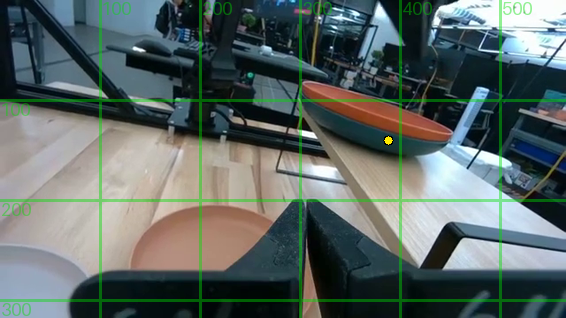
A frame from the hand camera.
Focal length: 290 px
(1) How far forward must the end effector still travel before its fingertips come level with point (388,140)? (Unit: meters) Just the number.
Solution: 0.212
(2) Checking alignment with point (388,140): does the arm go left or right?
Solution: right
